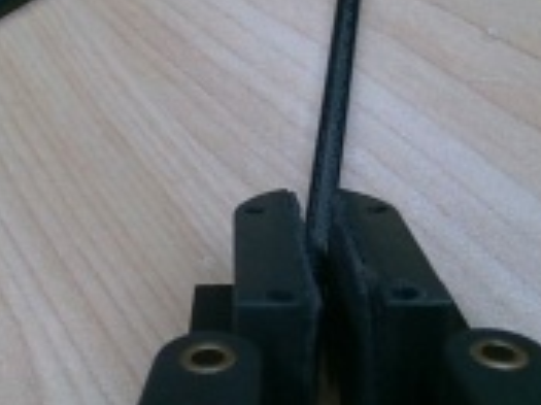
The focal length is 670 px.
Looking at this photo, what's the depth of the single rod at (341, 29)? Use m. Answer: 0.139
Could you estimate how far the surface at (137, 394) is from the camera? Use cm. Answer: 10.6
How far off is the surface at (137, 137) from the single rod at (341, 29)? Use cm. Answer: 4.8
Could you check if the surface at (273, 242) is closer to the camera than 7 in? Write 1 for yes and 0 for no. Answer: 1
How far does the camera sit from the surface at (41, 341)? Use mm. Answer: 110
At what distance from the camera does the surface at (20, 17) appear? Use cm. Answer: 14.2
